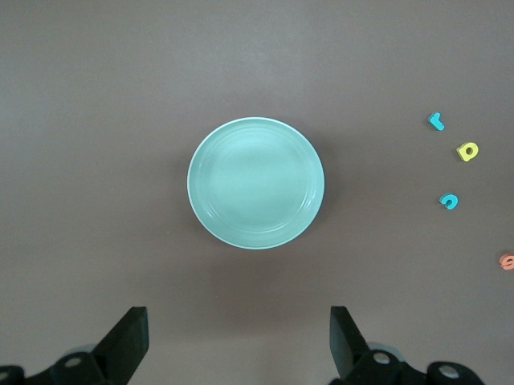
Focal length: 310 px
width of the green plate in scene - 19.6 cm
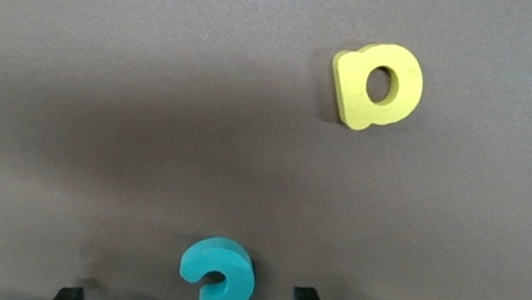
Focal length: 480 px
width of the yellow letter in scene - 2.6 cm
